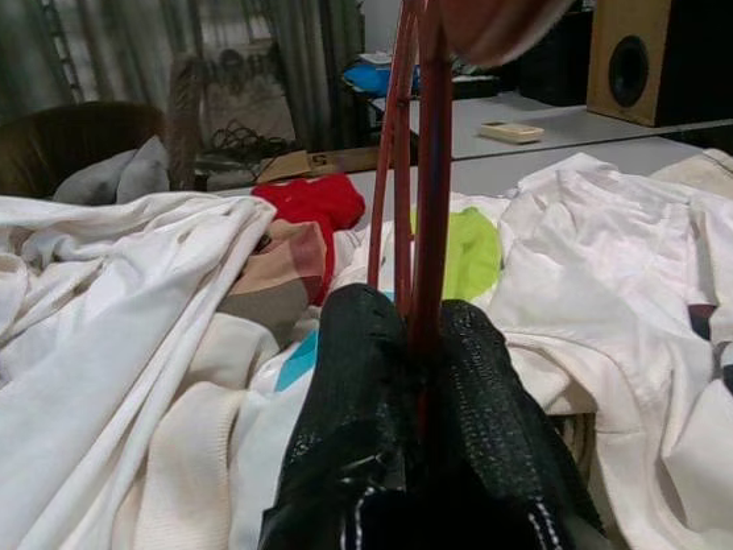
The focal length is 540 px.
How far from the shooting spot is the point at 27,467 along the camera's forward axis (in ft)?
0.651

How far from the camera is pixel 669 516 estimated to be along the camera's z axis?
0.173 m

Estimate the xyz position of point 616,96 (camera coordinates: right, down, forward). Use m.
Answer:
(0.422, -0.301, 0.905)

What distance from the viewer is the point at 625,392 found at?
0.182m

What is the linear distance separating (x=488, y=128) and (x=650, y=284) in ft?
1.949

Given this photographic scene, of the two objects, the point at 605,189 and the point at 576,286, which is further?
the point at 605,189

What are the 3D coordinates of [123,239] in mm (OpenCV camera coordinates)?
(-149, -22, 327)

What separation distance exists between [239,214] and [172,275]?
0.069 m

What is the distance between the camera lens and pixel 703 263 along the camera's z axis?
1.097 feet

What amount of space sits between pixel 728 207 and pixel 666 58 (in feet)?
1.655

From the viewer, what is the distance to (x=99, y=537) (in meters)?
0.176

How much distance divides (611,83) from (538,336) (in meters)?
0.864

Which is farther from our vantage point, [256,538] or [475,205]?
[475,205]

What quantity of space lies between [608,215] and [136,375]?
12.80 inches

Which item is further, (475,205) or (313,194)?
(313,194)

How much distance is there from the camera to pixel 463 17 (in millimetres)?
56

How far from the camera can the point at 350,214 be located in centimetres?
53.8

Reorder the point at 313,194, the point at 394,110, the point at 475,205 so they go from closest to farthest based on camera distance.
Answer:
the point at 394,110 < the point at 475,205 < the point at 313,194

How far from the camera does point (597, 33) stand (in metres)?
0.931

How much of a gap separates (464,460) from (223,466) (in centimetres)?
13.7

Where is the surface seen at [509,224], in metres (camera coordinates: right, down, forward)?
(0.106, -0.037, 0.398)

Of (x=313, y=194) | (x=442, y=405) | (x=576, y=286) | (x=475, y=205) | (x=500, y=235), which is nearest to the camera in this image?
(x=442, y=405)

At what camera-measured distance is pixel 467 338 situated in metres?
0.077
